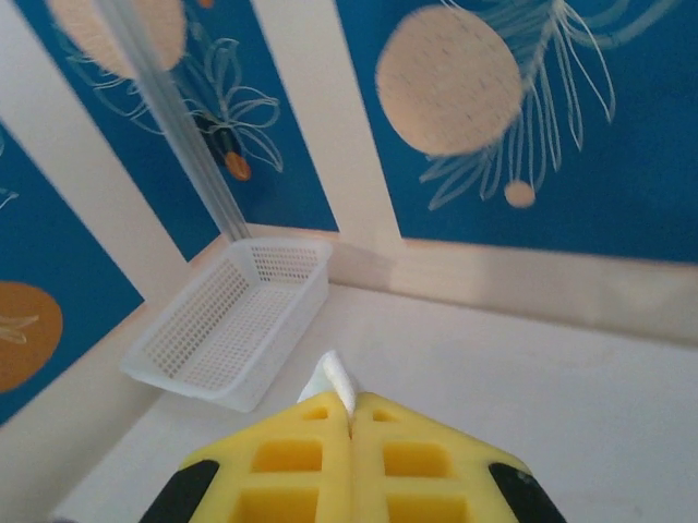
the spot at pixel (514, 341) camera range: 61.9 centimetres
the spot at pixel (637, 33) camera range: 36.9 centimetres
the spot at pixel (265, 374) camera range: 66.2 centimetres
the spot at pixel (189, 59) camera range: 67.8 centimetres
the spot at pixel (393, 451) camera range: 7.1 centimetres
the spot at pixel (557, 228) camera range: 53.0 centimetres
